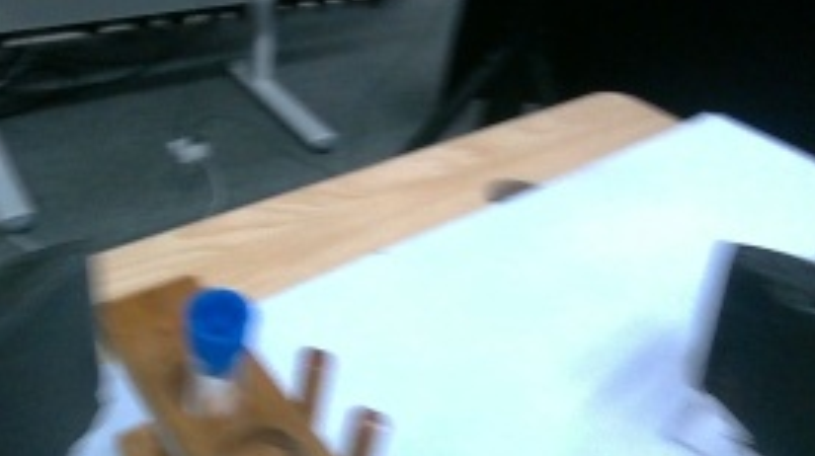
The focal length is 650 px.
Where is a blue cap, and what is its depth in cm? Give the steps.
Location: (220, 309)
Opposite edges: (219, 291), (219, 374)
Apparent span = 374 − 291 = 83 px
Actual span ≈ 2.0 cm
Depth = focal length × actual span / apparent span = 650 × 2.0 / 83 = 15.7 cm
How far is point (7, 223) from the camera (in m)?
1.28
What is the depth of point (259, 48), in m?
1.77
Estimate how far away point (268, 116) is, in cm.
176.4
